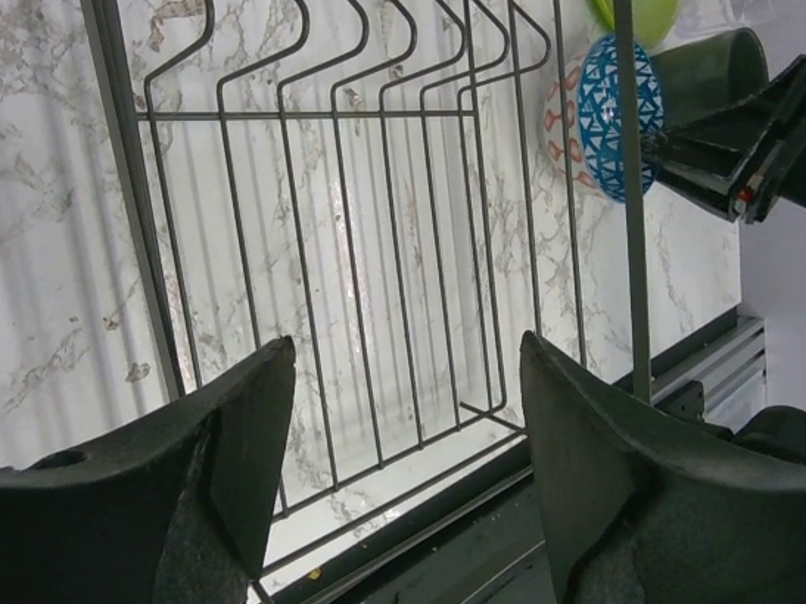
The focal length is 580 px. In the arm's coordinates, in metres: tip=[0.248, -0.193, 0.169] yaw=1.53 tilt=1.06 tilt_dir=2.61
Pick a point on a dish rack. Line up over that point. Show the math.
Dish rack: pixel (320, 87)
Going straight down, the gripper lands at: (189, 318)
Error right in the picture ~ 0.067 m
Error up in the picture ~ 0.122 m
Picture right, in the arm's axes = (cos(yaw), sin(yaw)) = (cos(1.53), sin(1.53)) = (0.041, 0.999)
Picture up, in the arm's axes = (-sin(yaw), cos(yaw)) = (-0.999, 0.041)
Move = error right * picture right + error up * picture up = 0.067 * (0.041, 0.999) + 0.122 * (-0.999, 0.041) = (-0.119, 0.072) m
Goal = tip + move = (0.248, -0.193) + (-0.119, 0.072) = (0.129, -0.121) m
Length of the move = sqrt((-0.119)**2 + 0.072**2) = 0.139 m
Already lined up (within 0.02 m)? 0.139 >= 0.02, so no
